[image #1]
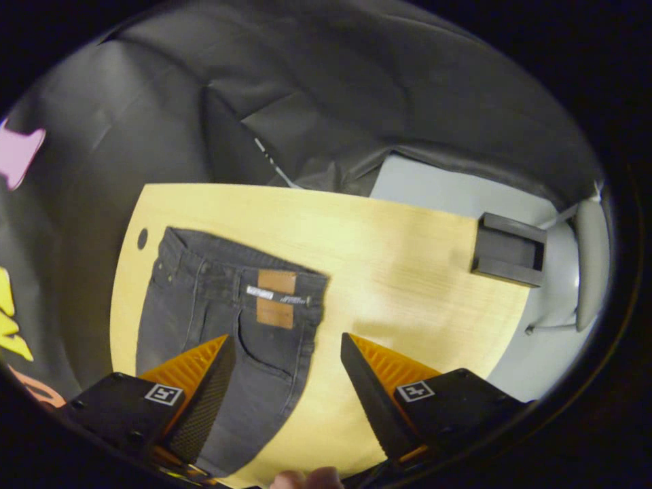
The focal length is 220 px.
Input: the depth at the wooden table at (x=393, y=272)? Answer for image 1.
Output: about 175 mm
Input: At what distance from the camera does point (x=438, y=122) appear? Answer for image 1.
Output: about 629 mm
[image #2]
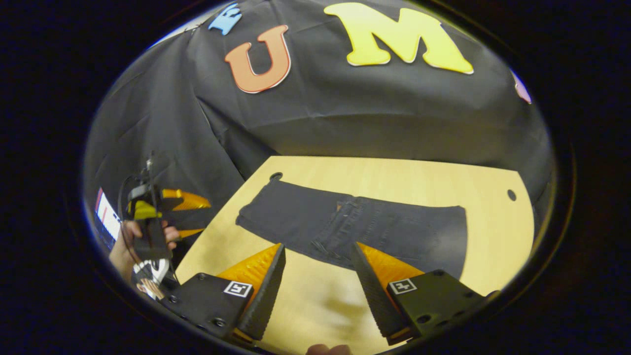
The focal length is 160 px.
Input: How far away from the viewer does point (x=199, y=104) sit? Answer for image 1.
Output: about 456 mm
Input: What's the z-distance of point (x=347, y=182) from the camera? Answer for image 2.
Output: about 478 mm
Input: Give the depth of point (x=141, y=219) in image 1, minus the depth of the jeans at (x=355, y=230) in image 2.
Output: 52 mm
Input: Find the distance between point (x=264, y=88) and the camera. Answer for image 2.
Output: about 450 mm
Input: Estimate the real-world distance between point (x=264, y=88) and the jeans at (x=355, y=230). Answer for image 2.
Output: about 576 mm
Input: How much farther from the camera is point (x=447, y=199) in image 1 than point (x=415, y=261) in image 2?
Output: 660 mm
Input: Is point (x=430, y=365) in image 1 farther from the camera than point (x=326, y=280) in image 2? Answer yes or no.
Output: no
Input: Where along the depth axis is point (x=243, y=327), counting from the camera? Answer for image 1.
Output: about 197 mm
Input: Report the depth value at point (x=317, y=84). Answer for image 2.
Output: about 387 mm
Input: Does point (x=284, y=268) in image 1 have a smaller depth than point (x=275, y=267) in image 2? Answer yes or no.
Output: no
